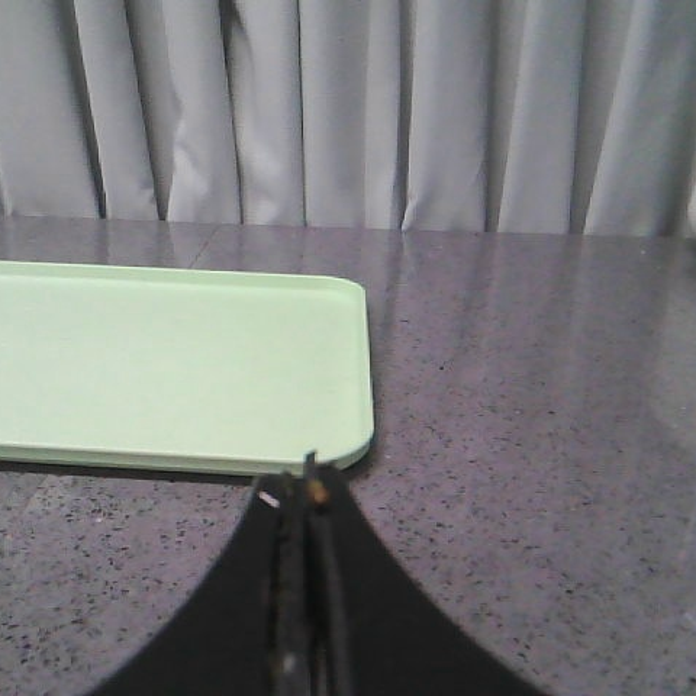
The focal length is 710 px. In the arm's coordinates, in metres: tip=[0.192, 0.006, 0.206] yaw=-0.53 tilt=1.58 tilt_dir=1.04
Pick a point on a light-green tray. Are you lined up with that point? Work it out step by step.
Light-green tray: pixel (103, 355)
Where the gripper would land if lowered vertically: below the picture
Error right in the picture ~ -0.115 m
Error up in the picture ~ 0.289 m
Picture right, in the arm's axes = (cos(yaw), sin(yaw)) = (cos(-0.53), sin(-0.53)) = (0.863, -0.506)
Picture up, in the arm's axes = (-sin(yaw), cos(yaw)) = (0.506, 0.863)
Move = error right * picture right + error up * picture up = -0.115 * (0.863, -0.506) + 0.289 * (0.506, 0.863) = (0.047, 0.308) m
Goal = tip + move = (0.192, 0.006) + (0.047, 0.308) = (0.239, 0.314) m
Distance to move = sqrt(0.047**2 + 0.308**2) = 0.312 m
Lined up (within 0.02 m)? 0.312 >= 0.02, so no
